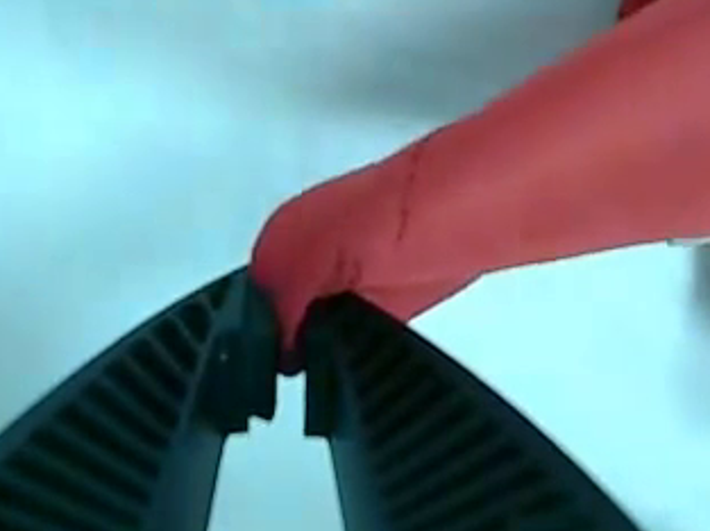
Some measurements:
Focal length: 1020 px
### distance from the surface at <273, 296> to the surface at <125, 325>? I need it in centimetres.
About 8.1 cm

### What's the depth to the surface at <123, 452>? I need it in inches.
About 3.9 in

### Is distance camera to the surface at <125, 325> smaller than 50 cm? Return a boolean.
True

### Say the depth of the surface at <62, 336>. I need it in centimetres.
About 20.9 cm

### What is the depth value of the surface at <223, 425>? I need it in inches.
About 4.8 in

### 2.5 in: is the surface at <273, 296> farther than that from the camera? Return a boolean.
True

